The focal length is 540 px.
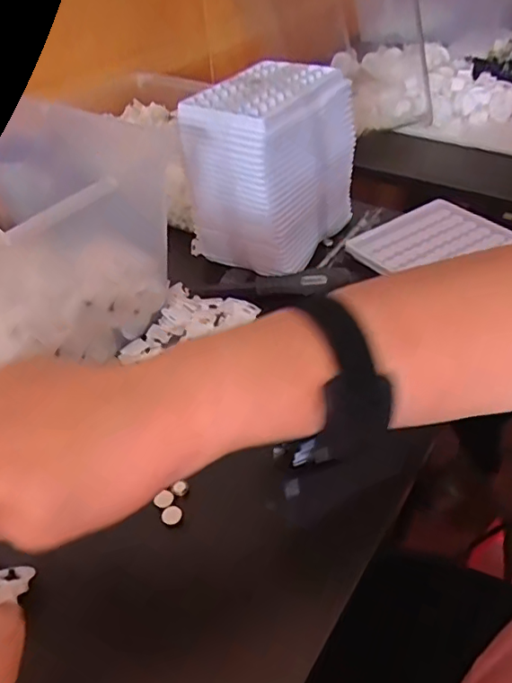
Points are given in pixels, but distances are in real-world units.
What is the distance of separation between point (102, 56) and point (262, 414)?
0.700 meters

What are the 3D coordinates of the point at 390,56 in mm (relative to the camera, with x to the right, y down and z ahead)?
(191, -405, 765)

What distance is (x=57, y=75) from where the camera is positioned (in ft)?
2.520

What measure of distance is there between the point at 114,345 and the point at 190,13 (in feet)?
1.749

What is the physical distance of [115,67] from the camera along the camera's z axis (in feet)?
2.465

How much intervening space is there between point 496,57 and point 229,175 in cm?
66.6

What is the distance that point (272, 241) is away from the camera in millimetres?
444

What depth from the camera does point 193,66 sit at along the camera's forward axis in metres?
0.749

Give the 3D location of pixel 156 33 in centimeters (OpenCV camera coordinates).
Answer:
(-12.8, -39.8, 69.7)

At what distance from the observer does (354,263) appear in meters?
0.496

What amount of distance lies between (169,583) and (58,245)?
0.812ft

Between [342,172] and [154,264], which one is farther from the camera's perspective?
[342,172]

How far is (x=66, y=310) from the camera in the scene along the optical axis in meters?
0.367

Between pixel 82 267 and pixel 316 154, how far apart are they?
0.207 meters

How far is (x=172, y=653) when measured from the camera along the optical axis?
33.4 centimetres

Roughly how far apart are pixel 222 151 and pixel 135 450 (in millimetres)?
282

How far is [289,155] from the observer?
0.413 metres

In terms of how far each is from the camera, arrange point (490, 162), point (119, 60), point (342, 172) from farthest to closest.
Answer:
point (119, 60) > point (490, 162) > point (342, 172)

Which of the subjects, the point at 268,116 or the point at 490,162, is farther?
the point at 490,162

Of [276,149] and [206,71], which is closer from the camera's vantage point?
[276,149]

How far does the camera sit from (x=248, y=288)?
0.454 m

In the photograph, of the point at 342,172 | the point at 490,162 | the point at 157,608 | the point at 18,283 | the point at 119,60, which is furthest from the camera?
the point at 119,60

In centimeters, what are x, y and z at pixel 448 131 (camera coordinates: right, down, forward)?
(23.1, -25.1, 64.5)
